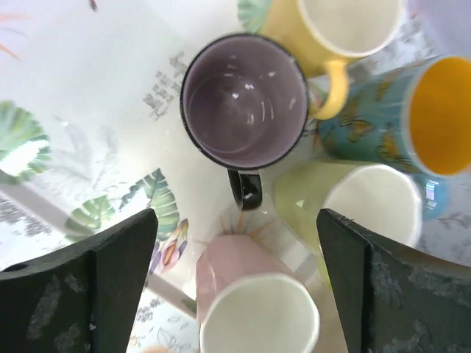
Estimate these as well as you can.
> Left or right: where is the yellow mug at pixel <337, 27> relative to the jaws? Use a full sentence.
The yellow mug at pixel <337, 27> is positioned to the gripper's right.
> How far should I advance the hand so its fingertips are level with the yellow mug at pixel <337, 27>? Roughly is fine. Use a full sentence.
Projected onto the approach axis, the distance from the fingertips to the yellow mug at pixel <337, 27> comes to 6 in.
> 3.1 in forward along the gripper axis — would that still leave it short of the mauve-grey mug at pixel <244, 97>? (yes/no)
Yes.
